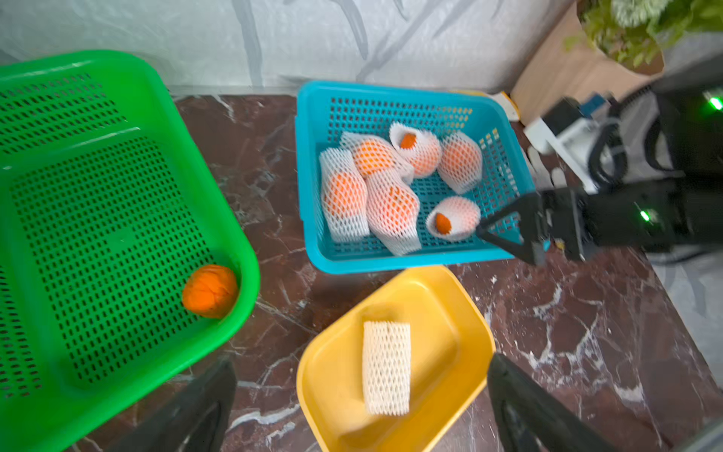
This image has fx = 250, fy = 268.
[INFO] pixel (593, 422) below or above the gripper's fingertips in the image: below
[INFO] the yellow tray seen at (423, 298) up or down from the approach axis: down
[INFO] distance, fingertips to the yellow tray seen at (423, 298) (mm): 326
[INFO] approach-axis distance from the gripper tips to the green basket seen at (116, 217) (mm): 244
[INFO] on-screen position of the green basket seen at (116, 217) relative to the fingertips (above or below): above
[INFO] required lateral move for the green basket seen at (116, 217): left
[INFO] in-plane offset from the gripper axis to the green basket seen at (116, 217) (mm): 325 left, 56 down
